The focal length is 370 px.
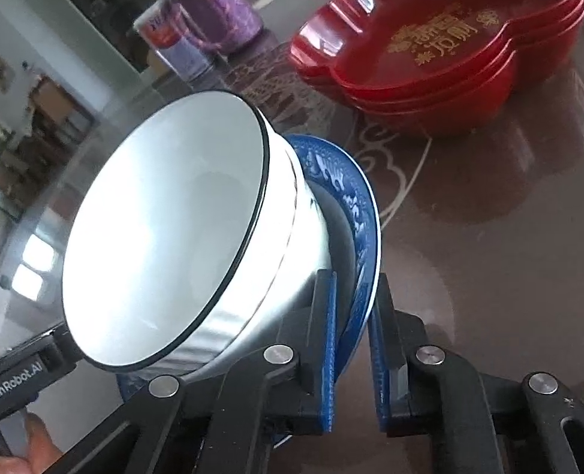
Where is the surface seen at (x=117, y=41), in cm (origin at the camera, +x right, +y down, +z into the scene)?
(-178.7, -181.2, 297.3)

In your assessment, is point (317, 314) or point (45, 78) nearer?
point (317, 314)

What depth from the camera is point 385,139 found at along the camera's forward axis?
0.20m

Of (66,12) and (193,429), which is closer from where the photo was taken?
(193,429)

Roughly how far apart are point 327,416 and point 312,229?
2.44 inches

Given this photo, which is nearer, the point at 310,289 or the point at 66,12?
the point at 310,289

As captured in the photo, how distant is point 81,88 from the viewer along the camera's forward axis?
3.53 metres

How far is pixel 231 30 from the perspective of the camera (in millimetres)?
403

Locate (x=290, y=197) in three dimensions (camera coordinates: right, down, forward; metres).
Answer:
(0.000, -0.012, 0.109)

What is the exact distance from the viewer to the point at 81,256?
0.15 metres

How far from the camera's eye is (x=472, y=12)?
0.18 meters

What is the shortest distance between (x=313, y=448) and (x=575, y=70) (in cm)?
23.1

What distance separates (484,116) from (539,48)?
0.04 metres

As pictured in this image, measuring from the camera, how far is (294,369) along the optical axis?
0.266ft

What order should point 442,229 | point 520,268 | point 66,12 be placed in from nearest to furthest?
point 520,268
point 442,229
point 66,12

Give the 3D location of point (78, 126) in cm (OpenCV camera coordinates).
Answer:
(-258.9, -119.6, 375.7)

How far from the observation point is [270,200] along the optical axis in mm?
102

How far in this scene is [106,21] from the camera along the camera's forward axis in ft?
9.13

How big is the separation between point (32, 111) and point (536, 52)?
470.4 centimetres

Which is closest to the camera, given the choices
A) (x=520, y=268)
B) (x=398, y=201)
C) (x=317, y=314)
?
(x=317, y=314)

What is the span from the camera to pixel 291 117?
276 millimetres

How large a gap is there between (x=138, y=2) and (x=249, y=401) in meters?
3.56

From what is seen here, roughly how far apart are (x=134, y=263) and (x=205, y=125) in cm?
7.0
